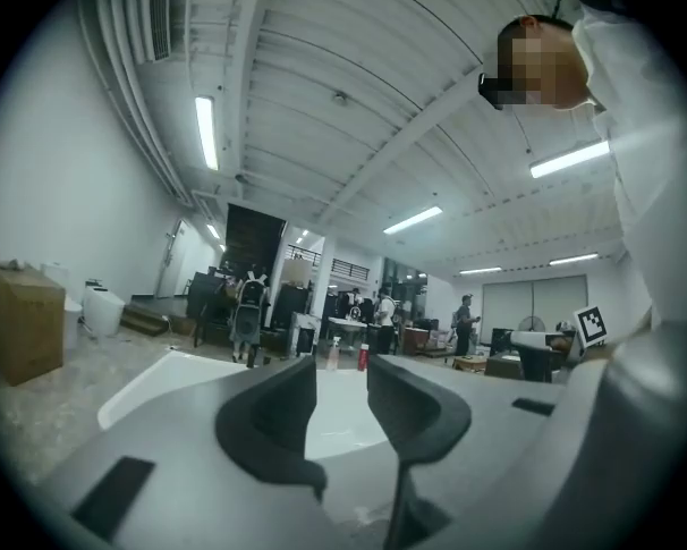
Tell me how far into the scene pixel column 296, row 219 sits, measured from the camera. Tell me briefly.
Roughly 3.39 metres from the viewpoint.

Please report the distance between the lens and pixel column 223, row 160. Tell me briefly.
Roughly 1.98 metres from the viewpoint.

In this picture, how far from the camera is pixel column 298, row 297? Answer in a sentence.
That's 3.41 metres.

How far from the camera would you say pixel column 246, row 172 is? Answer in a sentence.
Its depth is about 2.08 metres.

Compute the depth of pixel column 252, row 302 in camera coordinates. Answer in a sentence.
It's 2.12 metres away.

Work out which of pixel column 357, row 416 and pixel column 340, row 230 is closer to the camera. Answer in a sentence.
Pixel column 357, row 416 is in front.

